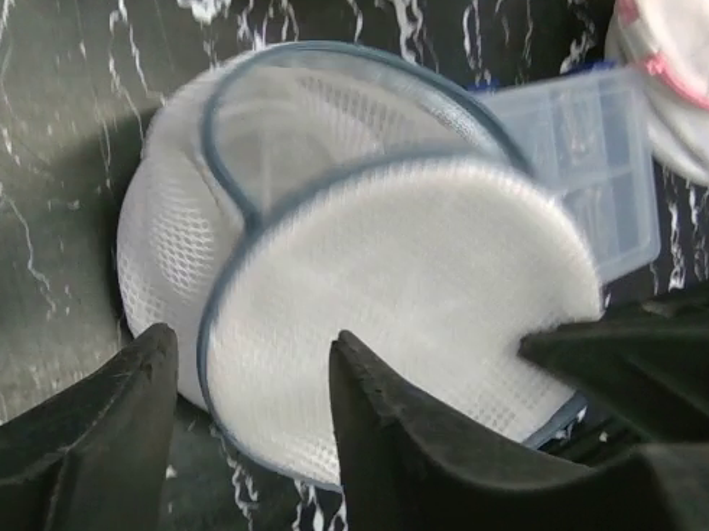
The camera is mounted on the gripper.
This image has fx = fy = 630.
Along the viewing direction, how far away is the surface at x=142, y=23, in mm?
274 mm.
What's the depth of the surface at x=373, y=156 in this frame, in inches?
8.2 in.
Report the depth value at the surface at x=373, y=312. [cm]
24.0 cm.
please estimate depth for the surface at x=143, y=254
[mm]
245 mm.
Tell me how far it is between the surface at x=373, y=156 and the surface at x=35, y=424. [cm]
15.0 cm.
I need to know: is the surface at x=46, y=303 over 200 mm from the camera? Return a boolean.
True
